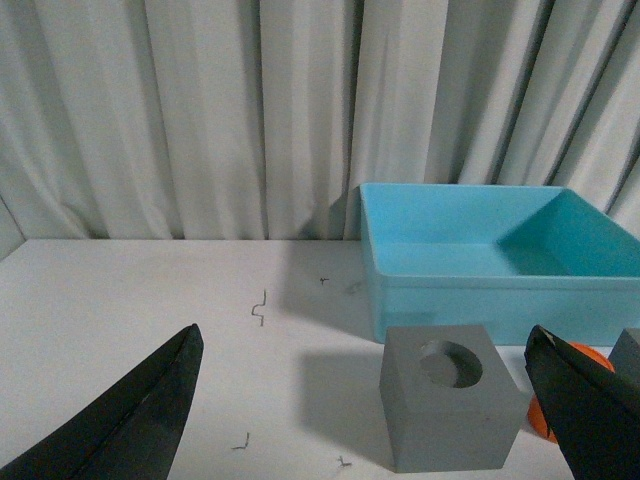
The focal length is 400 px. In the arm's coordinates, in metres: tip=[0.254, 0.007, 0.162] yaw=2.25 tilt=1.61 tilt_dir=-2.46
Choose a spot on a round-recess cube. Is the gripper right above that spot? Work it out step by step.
Round-recess cube: pixel (449, 408)
Spot straight below the gripper: below the image
Error right in the image ≈ 0.092 m
Error up in the image ≈ 0.120 m
Image right, in the arm's axes = (cos(yaw), sin(yaw)) = (cos(2.25), sin(2.25)) = (-0.628, 0.778)
Image up, in the arm's axes = (-sin(yaw), cos(yaw)) = (-0.778, -0.628)
Move = error right × image right + error up × image up = 0.092 × (-0.628, 0.778) + 0.120 × (-0.778, -0.628) = (-0.151, -0.004) m
Target = tip + move = (0.254, 0.007) + (-0.151, -0.004) = (0.103, 0.003) m
Length of the move = √((-0.151)² + (-0.004)²) = 0.151 m
Lined up (within 0.02 m)? 0.151 ≥ 0.02, so no
